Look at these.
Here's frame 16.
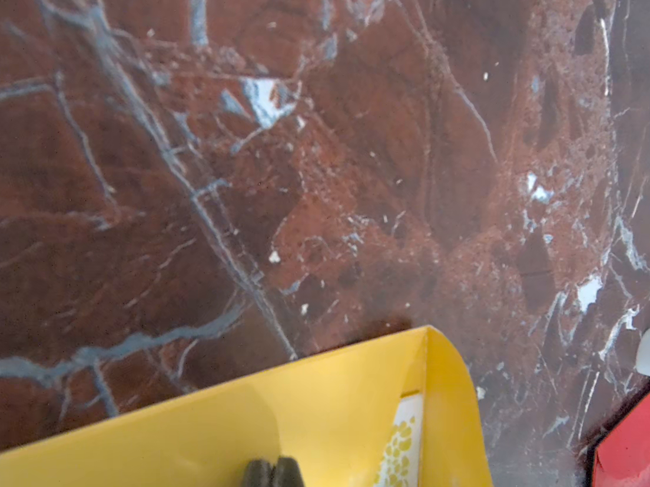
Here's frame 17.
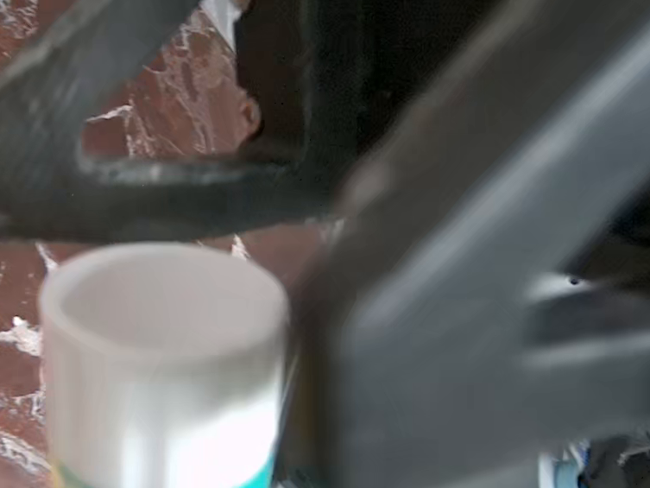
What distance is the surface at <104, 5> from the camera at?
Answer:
Roughly 0.067 m
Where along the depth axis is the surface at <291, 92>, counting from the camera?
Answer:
Roughly 0.103 m
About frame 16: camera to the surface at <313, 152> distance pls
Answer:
Roughly 0.095 m
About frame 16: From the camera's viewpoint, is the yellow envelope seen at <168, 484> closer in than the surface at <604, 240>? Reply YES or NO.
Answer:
YES
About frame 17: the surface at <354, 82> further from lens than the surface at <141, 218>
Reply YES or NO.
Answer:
YES
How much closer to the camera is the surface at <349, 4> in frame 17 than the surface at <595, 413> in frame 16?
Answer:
0.111 m
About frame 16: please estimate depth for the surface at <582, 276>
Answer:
Roughly 0.187 m
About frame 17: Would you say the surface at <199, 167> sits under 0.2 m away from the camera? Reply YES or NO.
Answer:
YES
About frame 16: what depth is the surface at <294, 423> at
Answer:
Roughly 0.098 m
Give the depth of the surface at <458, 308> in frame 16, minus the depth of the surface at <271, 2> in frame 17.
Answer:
0.037 m
